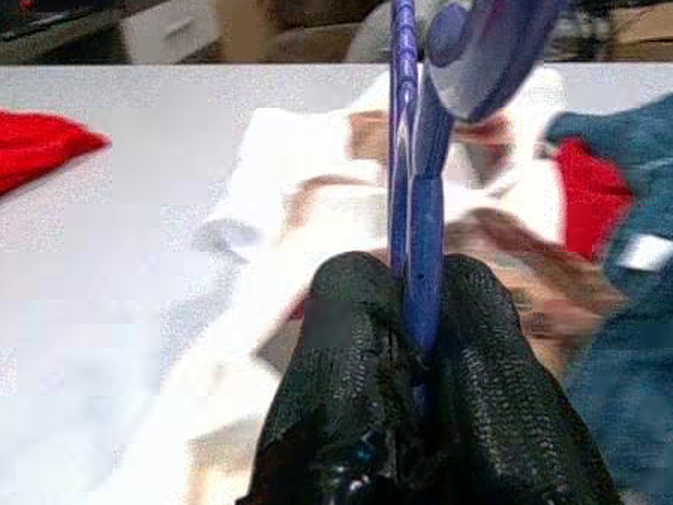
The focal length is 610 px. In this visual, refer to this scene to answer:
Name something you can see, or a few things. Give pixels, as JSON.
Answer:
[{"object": "purple bar", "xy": [409, 125]}]

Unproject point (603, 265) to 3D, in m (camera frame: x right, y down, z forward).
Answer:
(0.109, 0.006, 0.247)

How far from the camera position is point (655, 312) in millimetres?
183

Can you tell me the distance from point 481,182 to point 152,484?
21.1 cm

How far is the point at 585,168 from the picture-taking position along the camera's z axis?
35.6 cm

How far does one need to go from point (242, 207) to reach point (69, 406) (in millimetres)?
167

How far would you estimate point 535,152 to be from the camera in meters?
0.421

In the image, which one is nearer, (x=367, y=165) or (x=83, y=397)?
(x=83, y=397)

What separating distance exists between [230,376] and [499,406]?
0.606 ft

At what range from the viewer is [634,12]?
130.8 centimetres

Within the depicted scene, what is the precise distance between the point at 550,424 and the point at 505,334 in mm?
13

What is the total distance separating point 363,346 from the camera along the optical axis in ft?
0.222

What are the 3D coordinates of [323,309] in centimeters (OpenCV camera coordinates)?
(-0.2, 0.7, 7.5)

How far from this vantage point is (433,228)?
8.3 cm

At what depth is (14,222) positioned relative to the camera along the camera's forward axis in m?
0.489

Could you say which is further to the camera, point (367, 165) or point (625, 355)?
point (367, 165)

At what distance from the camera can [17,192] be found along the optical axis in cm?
53.6

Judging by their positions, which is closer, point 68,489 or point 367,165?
point 68,489
